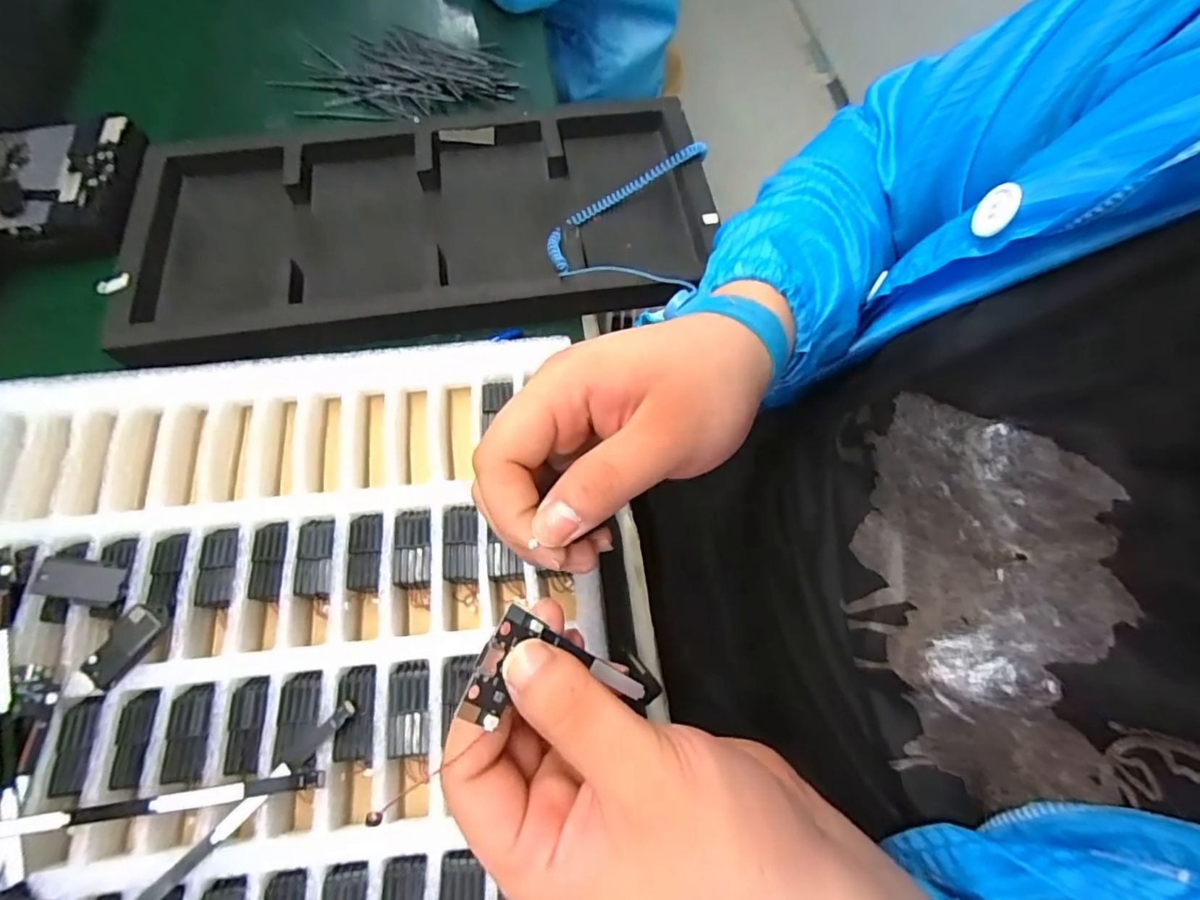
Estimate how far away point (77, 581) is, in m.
0.270
